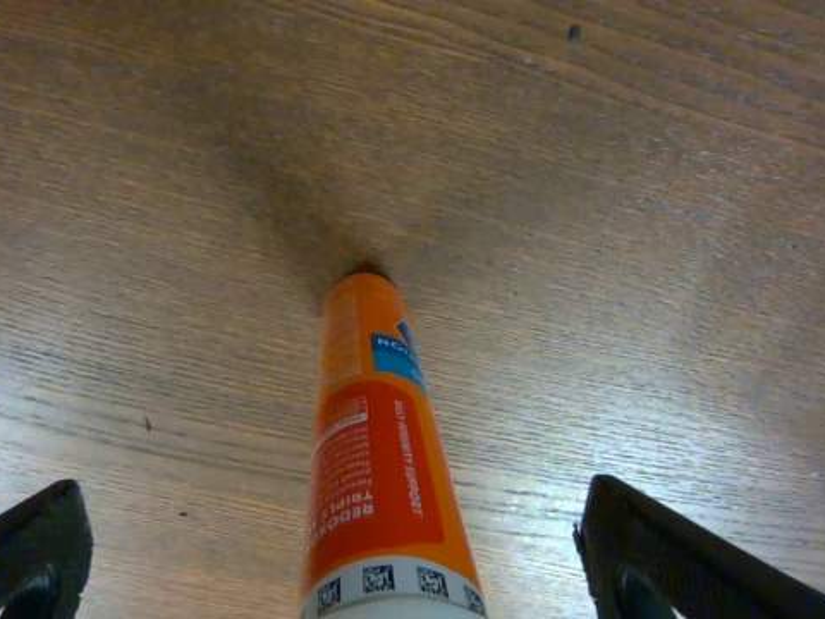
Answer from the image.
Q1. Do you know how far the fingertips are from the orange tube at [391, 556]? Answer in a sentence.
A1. I estimate 2.1 cm.

